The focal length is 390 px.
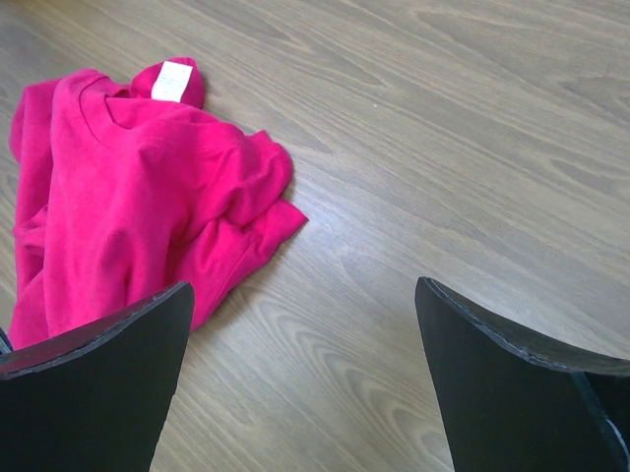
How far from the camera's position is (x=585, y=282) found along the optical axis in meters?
0.253

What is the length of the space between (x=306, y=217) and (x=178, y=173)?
0.104 m

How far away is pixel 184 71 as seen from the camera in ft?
1.098

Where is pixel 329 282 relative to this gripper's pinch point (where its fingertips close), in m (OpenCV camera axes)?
(0.015, 0.015, 0.152)

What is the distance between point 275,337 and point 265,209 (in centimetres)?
10.1

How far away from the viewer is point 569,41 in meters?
0.293

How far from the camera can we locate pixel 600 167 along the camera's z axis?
26.7 centimetres

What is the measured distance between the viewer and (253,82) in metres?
0.367

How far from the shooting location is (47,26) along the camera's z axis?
475 mm

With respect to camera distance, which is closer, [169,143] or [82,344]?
[82,344]

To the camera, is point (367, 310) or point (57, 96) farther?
point (57, 96)

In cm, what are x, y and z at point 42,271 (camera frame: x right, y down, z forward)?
(-20.3, 2.4, 28.5)

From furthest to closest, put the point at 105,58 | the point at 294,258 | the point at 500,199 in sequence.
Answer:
the point at 105,58
the point at 294,258
the point at 500,199

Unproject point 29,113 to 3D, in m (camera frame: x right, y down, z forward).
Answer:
(-0.279, -0.122, 0.373)

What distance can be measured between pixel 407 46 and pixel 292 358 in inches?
10.82

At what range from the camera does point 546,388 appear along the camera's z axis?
6.5 centimetres

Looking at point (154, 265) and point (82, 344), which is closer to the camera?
point (82, 344)

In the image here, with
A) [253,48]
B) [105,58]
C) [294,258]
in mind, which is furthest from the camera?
[105,58]

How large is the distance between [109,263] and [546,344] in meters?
0.254

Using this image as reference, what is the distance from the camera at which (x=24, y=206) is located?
338mm

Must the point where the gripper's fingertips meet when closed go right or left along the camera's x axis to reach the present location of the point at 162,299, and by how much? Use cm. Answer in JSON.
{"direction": "left", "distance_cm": 4.3}

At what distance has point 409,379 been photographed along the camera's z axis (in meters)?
0.269

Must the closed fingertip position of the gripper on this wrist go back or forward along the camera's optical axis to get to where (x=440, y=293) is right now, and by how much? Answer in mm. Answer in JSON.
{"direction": "back", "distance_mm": 25}

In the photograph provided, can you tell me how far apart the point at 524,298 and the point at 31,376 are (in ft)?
0.892

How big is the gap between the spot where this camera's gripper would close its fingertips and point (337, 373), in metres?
0.157

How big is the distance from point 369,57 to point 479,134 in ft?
0.390

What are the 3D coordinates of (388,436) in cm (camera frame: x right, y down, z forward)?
(4.9, 13.5, 26.4)
